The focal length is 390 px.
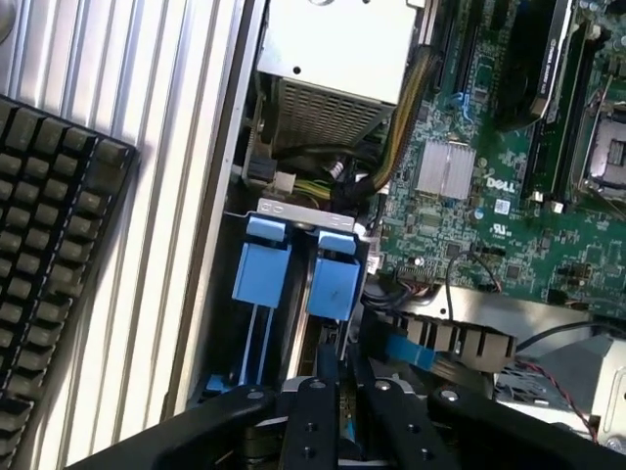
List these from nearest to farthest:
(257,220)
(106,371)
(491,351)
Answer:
(257,220) < (491,351) < (106,371)

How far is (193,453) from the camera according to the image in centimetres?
8.4

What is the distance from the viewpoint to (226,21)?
321mm

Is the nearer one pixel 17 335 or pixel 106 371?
pixel 17 335

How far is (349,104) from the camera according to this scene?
176mm

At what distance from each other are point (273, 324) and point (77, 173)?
192 mm

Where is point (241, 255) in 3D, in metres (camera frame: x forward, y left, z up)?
(0.181, 0.033, -0.007)

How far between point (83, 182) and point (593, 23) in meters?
0.425

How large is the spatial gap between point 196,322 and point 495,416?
114 mm

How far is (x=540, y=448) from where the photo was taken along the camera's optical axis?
7.9 centimetres

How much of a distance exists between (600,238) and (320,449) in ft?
1.223

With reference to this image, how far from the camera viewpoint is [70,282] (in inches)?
11.43

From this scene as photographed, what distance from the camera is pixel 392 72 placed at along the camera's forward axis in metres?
0.166

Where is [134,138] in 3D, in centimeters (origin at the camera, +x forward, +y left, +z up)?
(31.8, 14.8, 8.4)

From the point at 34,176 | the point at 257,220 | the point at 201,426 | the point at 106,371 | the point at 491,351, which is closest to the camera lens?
the point at 201,426

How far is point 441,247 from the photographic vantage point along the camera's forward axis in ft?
1.071

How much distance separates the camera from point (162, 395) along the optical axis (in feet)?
1.093

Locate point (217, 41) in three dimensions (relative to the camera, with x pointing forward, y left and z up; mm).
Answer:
(321, 80, 166)

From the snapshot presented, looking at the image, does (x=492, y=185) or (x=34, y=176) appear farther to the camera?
(x=492, y=185)

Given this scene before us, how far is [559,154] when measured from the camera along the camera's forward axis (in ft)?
0.987

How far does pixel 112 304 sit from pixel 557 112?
0.400 metres

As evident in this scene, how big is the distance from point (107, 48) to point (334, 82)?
248mm

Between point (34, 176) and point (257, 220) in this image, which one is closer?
point (257, 220)
